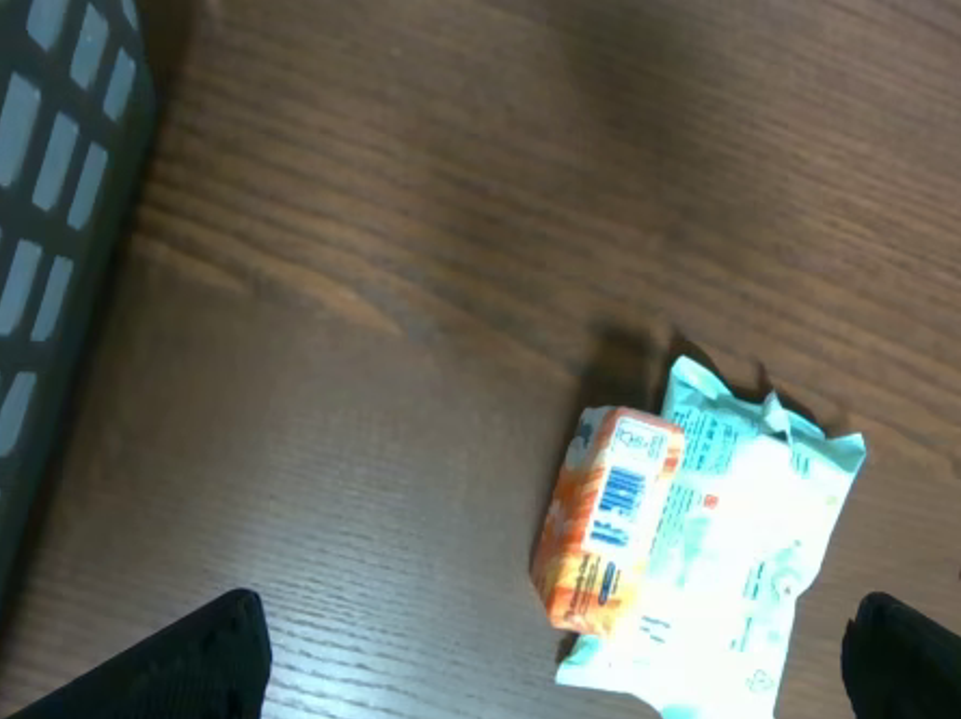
Prompt: What's the along-axis gap between the gripper tips and the small orange packet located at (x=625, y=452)?
Options: 12.7 cm | 27.4 cm
Response: 12.7 cm

Prompt: Lateral offset direction of the small orange packet relative to the TCP: left or right?
Options: left | right
Response: right

